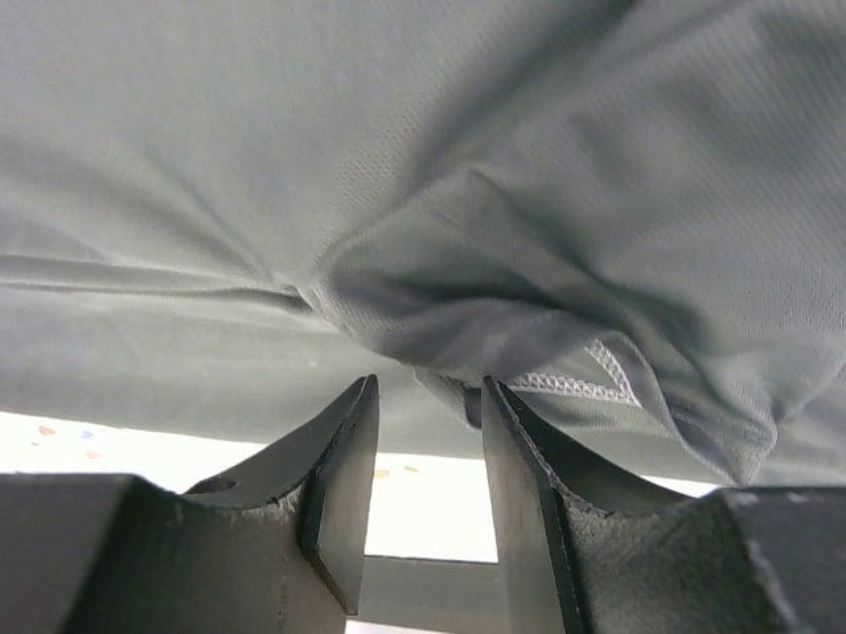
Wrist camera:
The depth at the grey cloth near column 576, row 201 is 12.5 centimetres.
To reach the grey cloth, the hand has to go right.
